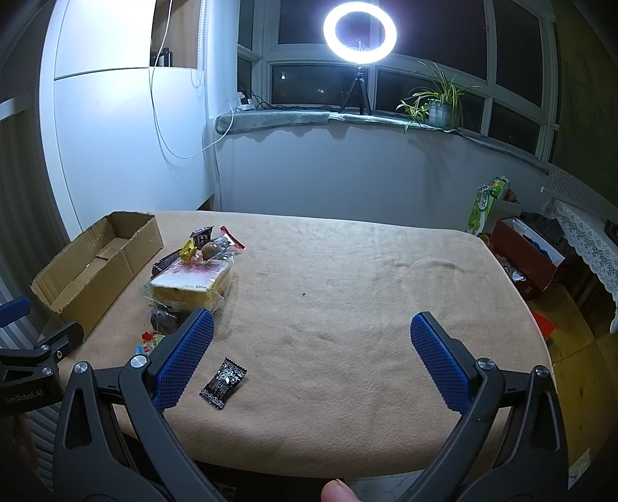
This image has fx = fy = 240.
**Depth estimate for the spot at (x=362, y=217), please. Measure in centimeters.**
roughly 92.4 cm

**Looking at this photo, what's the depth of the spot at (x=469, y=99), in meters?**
roughly 1.168 m

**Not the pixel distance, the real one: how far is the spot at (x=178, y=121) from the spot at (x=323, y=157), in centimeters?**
roughly 52.2 cm

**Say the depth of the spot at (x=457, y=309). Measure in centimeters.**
roughly 28.4 cm

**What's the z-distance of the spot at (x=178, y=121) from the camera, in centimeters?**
roughly 59.8 cm

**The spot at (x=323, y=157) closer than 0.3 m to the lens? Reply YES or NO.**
NO

